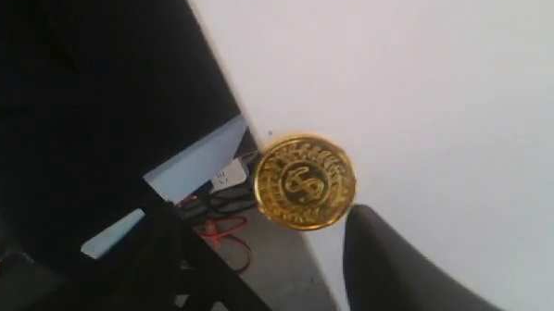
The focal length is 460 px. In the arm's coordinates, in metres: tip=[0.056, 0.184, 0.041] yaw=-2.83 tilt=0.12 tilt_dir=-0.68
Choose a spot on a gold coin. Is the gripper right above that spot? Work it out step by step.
Gold coin: at (304, 182)
Where the gripper would land: (266, 206)
Gap right in the picture: about 0.012 m
Gap up in the picture: about 0.008 m
Picture right, in the arm's axes = (cos(yaw), sin(yaw)) = (cos(-2.83), sin(-2.83)) = (-0.952, -0.307)
Picture up, in the arm's axes = (-sin(yaw), cos(yaw)) = (0.307, -0.952)
Move = gap right * picture right + gap up * picture up = 0.012 * (-0.952, -0.307) + 0.008 * (0.307, -0.952) = (-0.009, -0.011) m
New position = tip + move = (0.056, 0.184) + (-0.009, -0.011) = (0.047, 0.173) m
Distance to move = sqrt((-0.009)^2 + (-0.011)^2) = 0.014 m
Lined up (within 0.02 m)? 0.014 < 0.02, so yes
